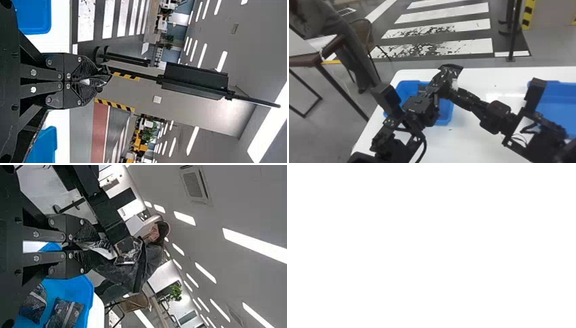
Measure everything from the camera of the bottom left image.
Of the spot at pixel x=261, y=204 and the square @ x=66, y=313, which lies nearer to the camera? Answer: the square @ x=66, y=313
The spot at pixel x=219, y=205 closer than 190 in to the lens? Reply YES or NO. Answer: YES
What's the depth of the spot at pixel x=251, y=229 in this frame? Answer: 2372 mm
